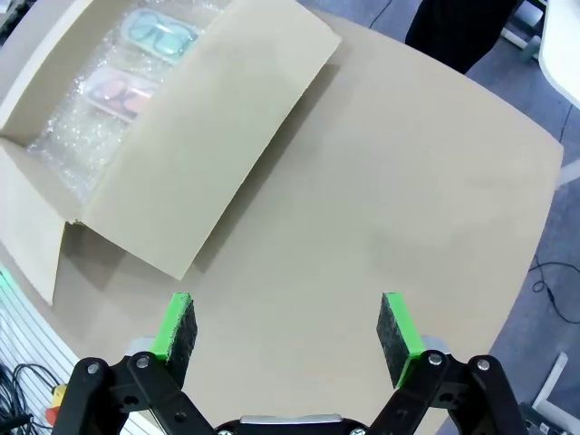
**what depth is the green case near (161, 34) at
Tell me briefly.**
Close to 38.5 centimetres.

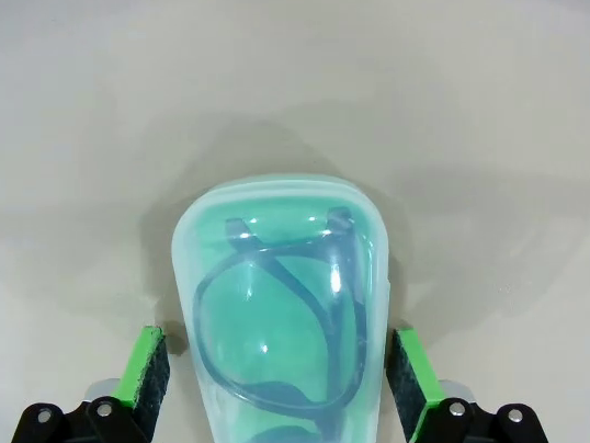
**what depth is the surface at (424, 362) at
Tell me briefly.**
Close to 11.2 centimetres.

